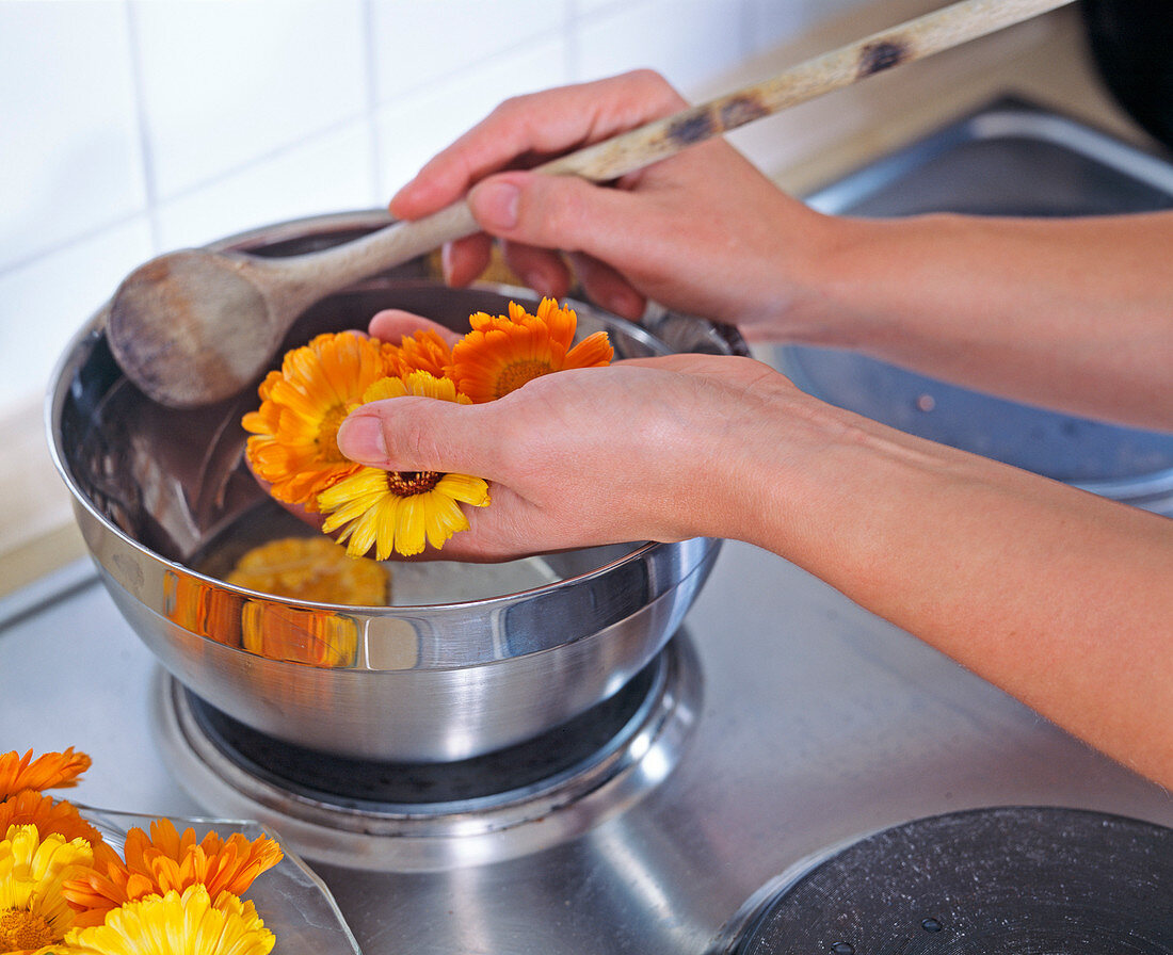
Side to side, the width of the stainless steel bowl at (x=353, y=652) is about 210 millimetres.
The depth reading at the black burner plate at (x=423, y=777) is 692 millimetres.
